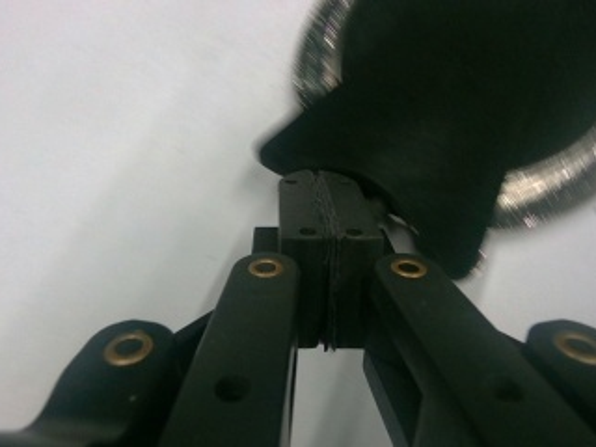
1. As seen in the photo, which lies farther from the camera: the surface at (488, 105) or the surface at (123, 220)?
The surface at (123, 220)
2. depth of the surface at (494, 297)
About 121 millimeters
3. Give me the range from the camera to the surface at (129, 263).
About 124 millimeters
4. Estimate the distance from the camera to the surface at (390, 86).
About 111 millimeters
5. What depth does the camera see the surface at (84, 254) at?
About 125 millimeters
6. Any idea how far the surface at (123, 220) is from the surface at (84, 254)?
About 16 millimeters
